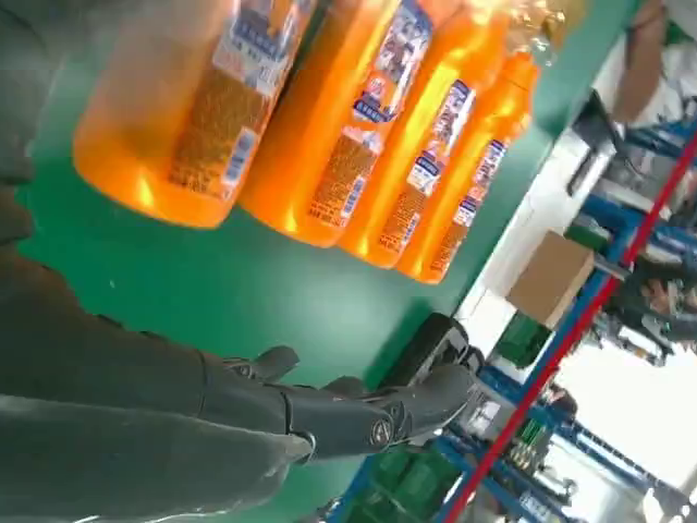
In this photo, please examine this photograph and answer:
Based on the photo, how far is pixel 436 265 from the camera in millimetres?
533

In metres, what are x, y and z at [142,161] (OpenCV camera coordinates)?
(-0.096, -0.046, 0.219)

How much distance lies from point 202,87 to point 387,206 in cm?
21.8

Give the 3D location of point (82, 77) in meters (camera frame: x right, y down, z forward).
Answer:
(-0.134, -0.092, 0.237)

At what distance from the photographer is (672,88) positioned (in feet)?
3.357

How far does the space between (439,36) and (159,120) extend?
273 millimetres

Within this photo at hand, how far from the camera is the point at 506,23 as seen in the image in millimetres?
419

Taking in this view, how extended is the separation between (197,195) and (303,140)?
9.4 cm

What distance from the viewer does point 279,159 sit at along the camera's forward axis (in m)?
0.315

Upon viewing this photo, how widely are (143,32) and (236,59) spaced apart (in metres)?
0.042

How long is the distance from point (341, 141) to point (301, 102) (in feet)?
0.119

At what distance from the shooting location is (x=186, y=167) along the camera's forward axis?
0.230 meters

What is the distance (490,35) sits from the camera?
402mm

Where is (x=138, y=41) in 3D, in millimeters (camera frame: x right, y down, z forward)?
(-95, -99, 213)

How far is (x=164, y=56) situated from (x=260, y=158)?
0.115m

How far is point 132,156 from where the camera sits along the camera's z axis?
21.8 centimetres

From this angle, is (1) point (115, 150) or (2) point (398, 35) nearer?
(1) point (115, 150)

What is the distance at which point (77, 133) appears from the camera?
0.228 meters

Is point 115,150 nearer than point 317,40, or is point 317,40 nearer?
point 115,150

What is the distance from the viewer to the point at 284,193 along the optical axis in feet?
1.033
